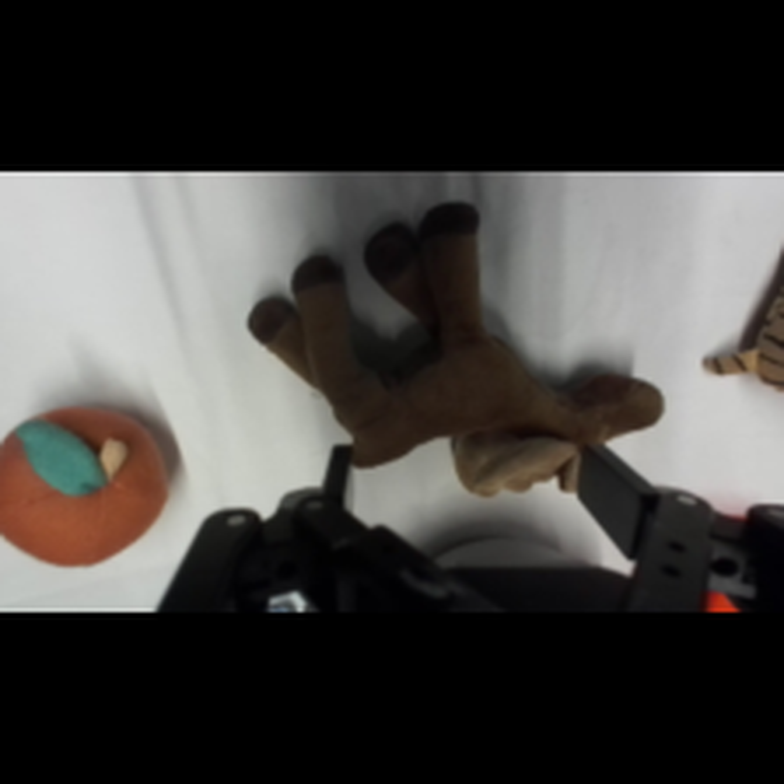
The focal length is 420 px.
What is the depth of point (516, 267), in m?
0.26
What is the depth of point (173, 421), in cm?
28.5
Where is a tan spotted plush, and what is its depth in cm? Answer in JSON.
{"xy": [757, 341], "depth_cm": 26.1}
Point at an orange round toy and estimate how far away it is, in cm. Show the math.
Location: (78, 488)
Edges: (84, 411), (84, 565)
Apparent size = 565 - 411 = 154 px
Actual size ≈ 9.0 cm
Distance = focal length * actual size / apparent size = 420 * 9.0 / 154 = 24.5 cm
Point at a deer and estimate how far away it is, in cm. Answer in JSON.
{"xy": [456, 376], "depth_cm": 22.2}
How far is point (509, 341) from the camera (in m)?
0.27
